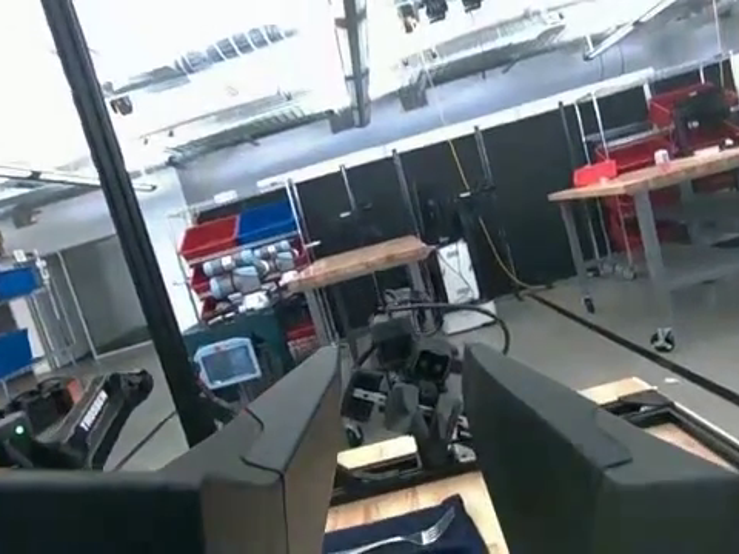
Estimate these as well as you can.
Of the spot at <562, 230> and the spot at <730, 203>, is the latter farther from the camera?

No.

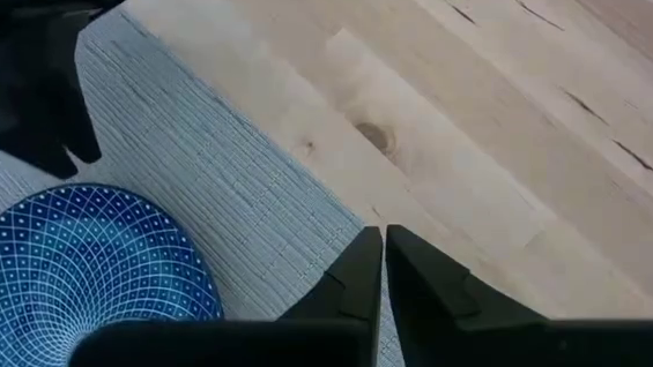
Of the spot at <496, 68> and the spot at <104, 90>, is the latter farther from the camera?

Yes.

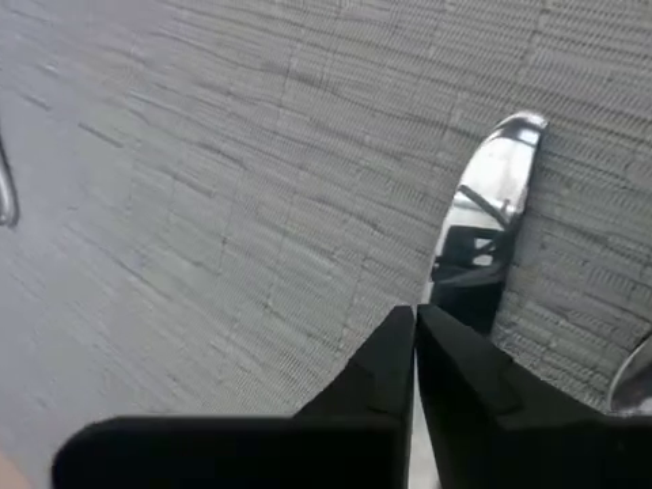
Of the spot at <394, 269> and the spot at <446, 454>, is the latter farther from the camera?

No.

